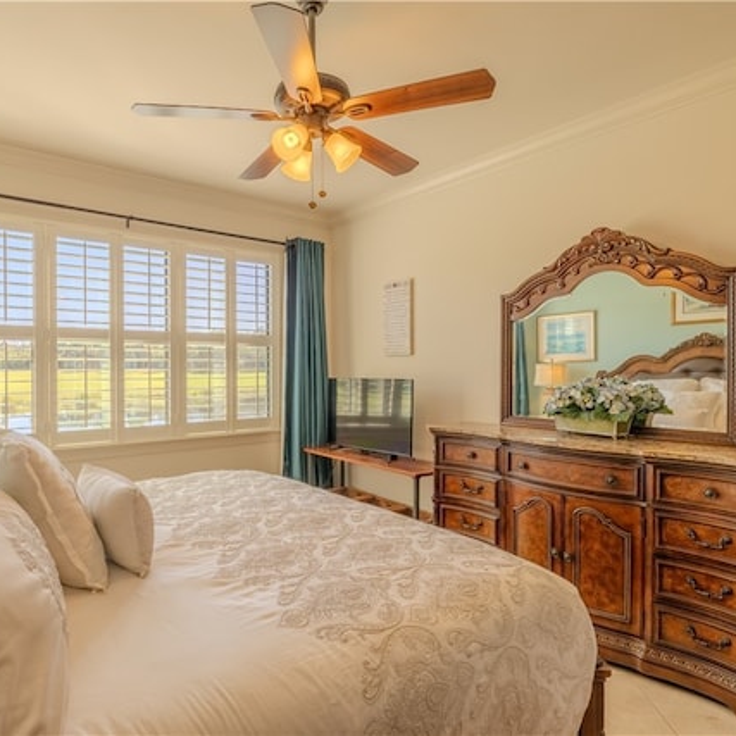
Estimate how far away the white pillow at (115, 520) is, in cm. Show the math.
Endpoints: (89, 465), (142, 577)
Actual span ≈ 35.2 cm
Span in the image = √((142 - 89)² + (577 - 465)²) = 124 px
Focal length ≈ 500 px
Depth = focal length · actual span / span in the image = 500 · 35.2 / 124 = 141.9 cm
